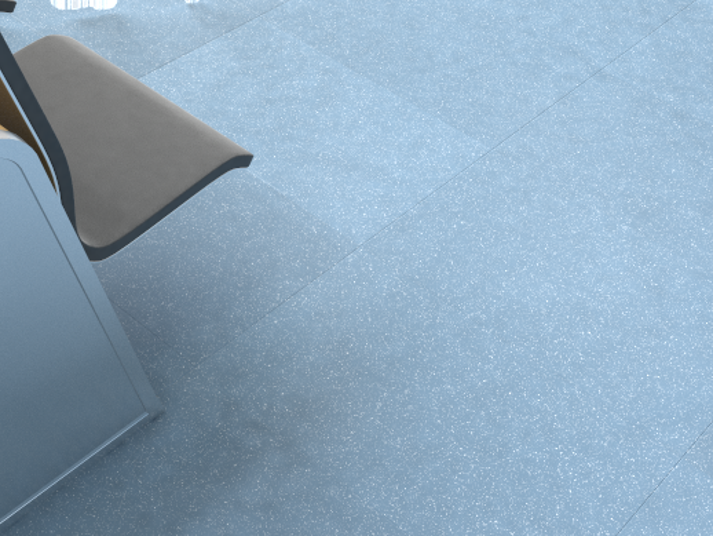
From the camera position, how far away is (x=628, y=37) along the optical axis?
331 cm

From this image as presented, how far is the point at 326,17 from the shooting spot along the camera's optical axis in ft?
10.5

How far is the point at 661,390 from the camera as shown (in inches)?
94.2

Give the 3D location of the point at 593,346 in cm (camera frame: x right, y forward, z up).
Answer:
(46, 245, -15)

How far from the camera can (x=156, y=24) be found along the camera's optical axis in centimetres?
306

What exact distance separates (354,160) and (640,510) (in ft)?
3.29

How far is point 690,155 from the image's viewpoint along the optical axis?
9.70ft

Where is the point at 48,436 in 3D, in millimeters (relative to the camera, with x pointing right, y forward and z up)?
(-486, 1912, -267)

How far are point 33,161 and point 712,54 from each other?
2.28m

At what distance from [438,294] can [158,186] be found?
72 cm

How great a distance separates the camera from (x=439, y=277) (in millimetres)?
2527

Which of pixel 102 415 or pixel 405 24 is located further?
pixel 405 24

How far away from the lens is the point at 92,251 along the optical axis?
1.88 m

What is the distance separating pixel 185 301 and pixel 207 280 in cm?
7

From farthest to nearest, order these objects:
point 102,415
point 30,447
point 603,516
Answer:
1. point 603,516
2. point 102,415
3. point 30,447

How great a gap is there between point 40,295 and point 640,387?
121 centimetres

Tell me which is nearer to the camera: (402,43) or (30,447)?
(30,447)

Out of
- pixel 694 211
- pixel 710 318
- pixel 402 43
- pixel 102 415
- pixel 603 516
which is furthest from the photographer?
pixel 402 43

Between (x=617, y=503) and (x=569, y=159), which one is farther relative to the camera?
(x=569, y=159)

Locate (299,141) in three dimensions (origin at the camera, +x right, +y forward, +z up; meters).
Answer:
(-0.13, 2.79, 0.29)

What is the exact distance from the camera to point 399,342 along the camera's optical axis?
93.7 inches

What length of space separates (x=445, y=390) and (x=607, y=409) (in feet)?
0.98

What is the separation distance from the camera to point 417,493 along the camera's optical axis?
6.99ft
